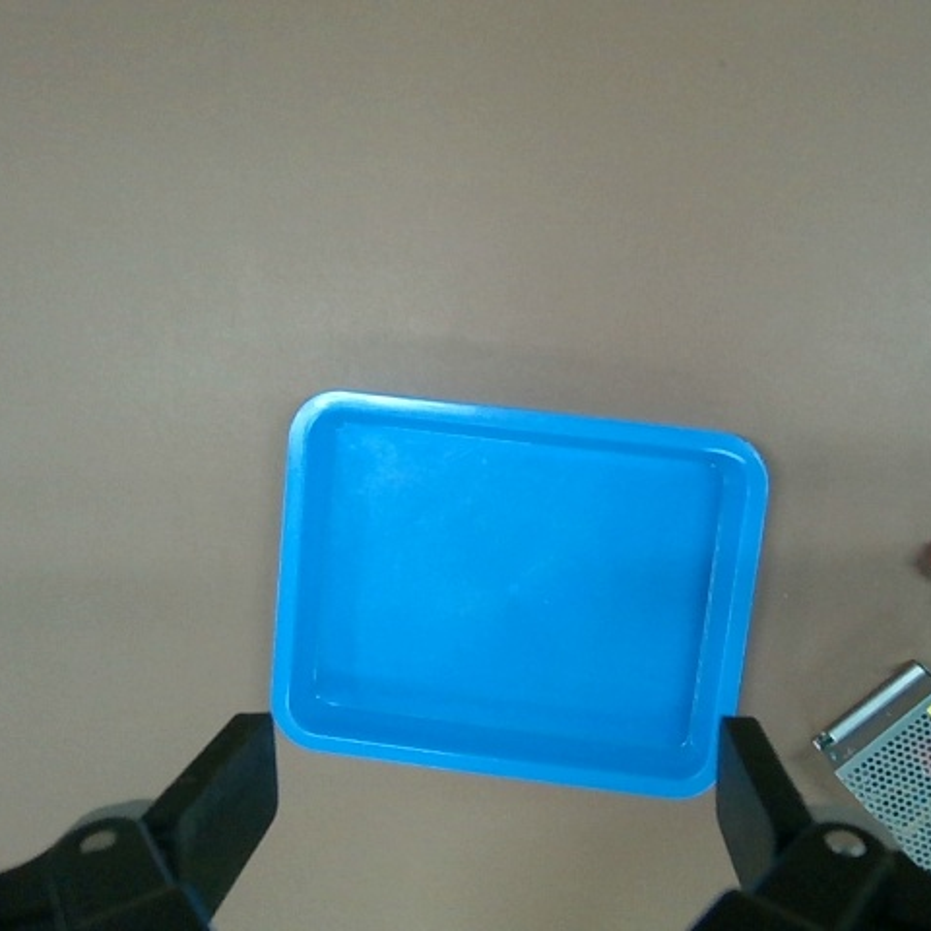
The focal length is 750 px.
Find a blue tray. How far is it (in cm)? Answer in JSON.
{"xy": [518, 586], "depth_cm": 55.6}
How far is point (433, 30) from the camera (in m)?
0.52
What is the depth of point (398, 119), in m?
0.53
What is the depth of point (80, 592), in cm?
57.4
